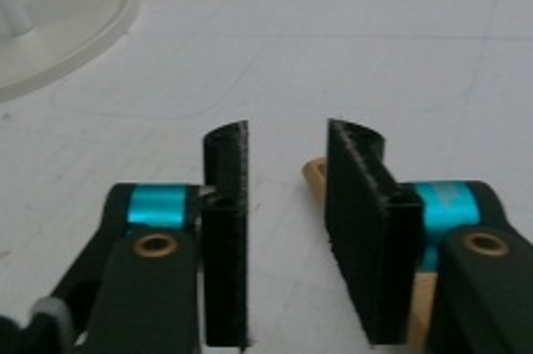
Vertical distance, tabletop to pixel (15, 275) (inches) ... 0
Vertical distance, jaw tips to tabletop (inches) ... 3
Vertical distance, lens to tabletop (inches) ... 6
